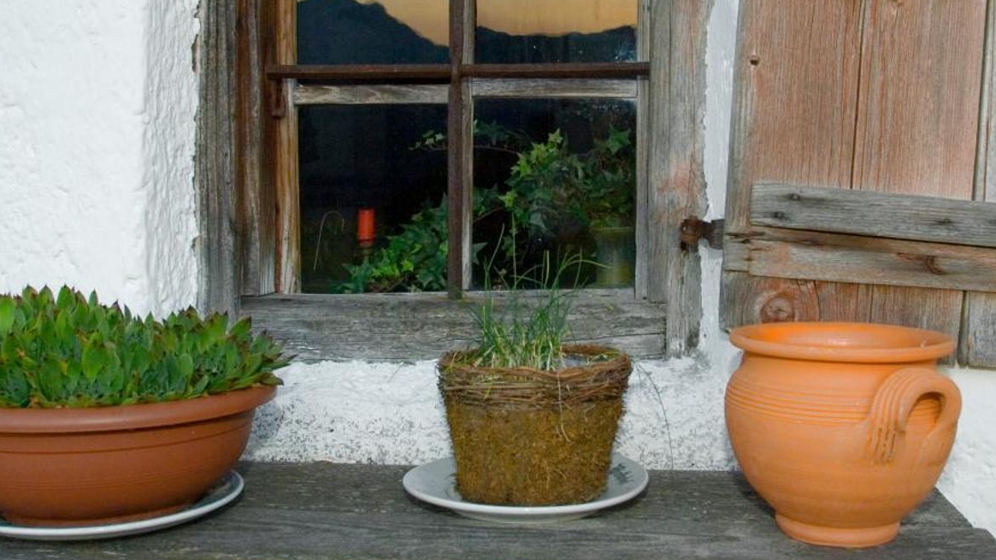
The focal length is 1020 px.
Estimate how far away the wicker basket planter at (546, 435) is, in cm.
126.5
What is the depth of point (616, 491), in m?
1.324
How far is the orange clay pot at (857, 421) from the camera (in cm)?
117.5
